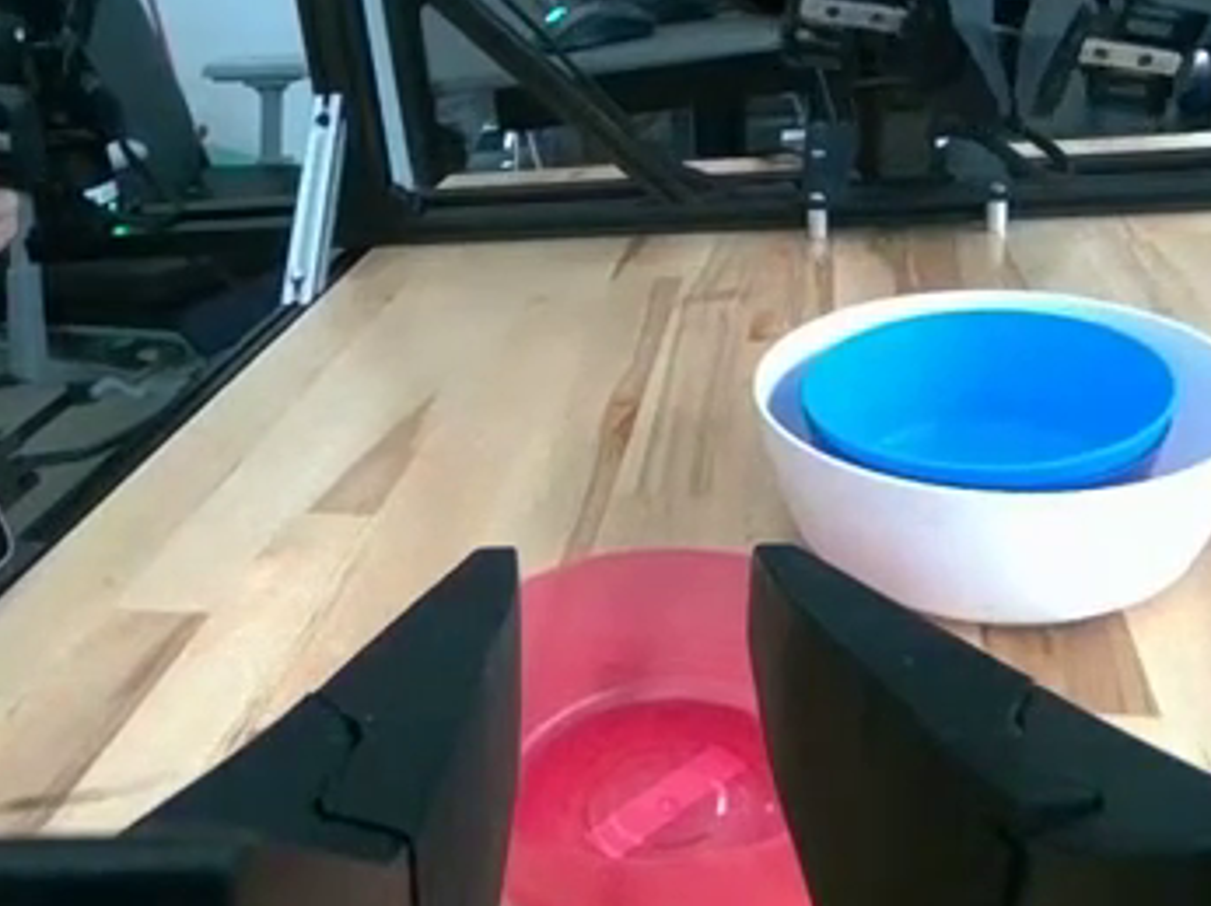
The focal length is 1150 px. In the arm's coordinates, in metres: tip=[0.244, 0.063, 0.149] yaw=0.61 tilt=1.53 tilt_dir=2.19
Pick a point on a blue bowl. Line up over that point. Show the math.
Blue bowl: pixel (978, 397)
Where the gripper would land: below the picture
Gap right in the picture ≈ 0.146 m
Gap up in the picture ≈ 0.312 m
Picture right, in the arm's axes = (cos(yaw), sin(yaw)) = (cos(0.61), sin(0.61)) = (0.820, 0.573)
Picture up, in the arm's axes = (-sin(yaw), cos(yaw)) = (-0.573, 0.820)
Move = gap right · picture right + gap up · picture up = 0.146 · (0.820, 0.573) + 0.312 · (-0.573, 0.820) = (-0.059, 0.339) m
Target = tip + move = (0.244, 0.063) + (-0.059, 0.339) = (0.185, 0.402) m
Length of the move = √((-0.059)² + 0.339²) = 0.344 m
Lined up to begin with (within 0.02 m)? 0.344 ≥ 0.02, so no
